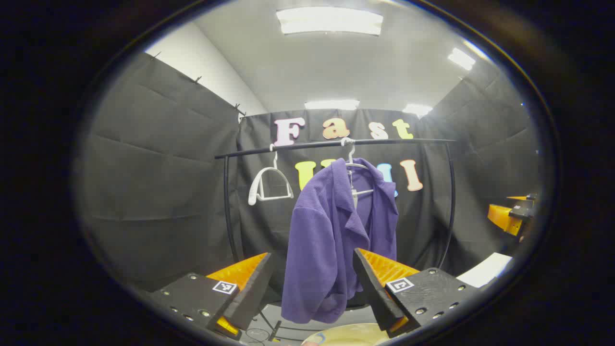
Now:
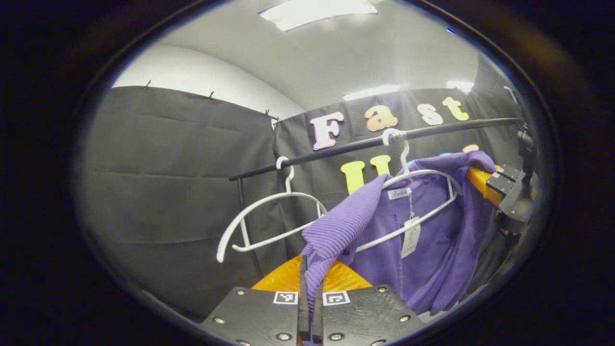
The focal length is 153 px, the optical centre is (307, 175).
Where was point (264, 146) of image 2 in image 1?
[229, 137]
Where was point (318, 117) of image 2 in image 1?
[282, 119]
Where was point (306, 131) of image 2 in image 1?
[269, 129]
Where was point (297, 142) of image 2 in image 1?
[260, 138]
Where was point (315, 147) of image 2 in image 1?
[275, 145]
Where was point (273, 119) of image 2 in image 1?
[240, 113]
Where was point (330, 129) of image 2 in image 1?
[291, 132]
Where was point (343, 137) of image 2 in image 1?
[301, 139]
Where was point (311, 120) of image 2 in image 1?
[276, 120]
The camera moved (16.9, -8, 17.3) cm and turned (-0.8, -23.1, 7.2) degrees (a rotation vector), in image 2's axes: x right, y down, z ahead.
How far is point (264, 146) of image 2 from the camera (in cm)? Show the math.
Same point in image 1: (229, 137)
Lens distortion: too large to triangulate
Estimated depth: about 140.5 cm
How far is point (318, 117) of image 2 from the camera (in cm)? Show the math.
Same point in image 1: (282, 119)
Lens distortion: too large to triangulate
Estimated depth: about 138.1 cm
